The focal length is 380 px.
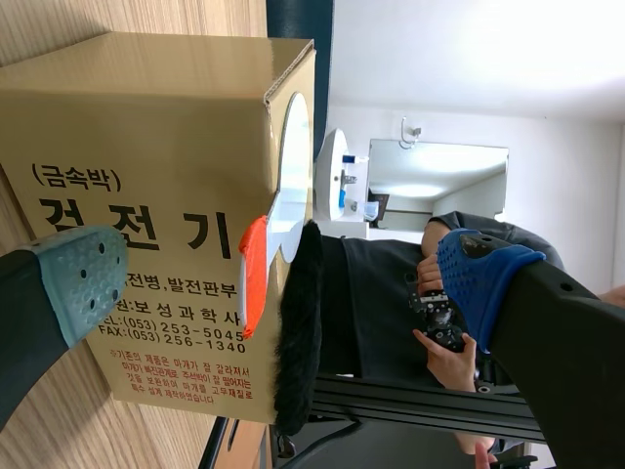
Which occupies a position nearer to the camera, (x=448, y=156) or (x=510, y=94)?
(x=510, y=94)

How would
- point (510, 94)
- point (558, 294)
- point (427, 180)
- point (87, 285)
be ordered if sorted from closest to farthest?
point (558, 294) < point (87, 285) < point (510, 94) < point (427, 180)

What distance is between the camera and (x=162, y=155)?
12.0 cm

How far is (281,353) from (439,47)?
2.009 meters

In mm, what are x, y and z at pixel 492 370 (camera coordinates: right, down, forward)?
(393, 313, 854)

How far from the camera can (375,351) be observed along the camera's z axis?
83.9cm

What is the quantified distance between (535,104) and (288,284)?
8.545 feet

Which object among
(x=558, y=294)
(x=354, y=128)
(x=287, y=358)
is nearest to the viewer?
(x=558, y=294)

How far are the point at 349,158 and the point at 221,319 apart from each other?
2.450 m

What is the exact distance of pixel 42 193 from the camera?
0.447 feet

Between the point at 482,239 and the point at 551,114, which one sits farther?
the point at 551,114

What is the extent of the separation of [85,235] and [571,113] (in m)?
2.875

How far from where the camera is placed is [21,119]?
0.120 metres

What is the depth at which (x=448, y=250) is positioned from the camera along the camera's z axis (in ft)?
0.357

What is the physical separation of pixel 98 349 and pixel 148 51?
144mm

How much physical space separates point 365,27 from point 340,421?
1.653m

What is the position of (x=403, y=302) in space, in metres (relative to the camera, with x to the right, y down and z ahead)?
(0.189, 0.155, 0.844)

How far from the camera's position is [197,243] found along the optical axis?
5.51 inches

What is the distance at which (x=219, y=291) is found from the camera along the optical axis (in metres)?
0.153

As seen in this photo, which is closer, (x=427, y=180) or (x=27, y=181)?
(x=27, y=181)

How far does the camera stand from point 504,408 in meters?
0.764

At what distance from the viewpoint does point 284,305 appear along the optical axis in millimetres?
158

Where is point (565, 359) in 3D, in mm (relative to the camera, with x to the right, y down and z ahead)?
(46, 23, 70)
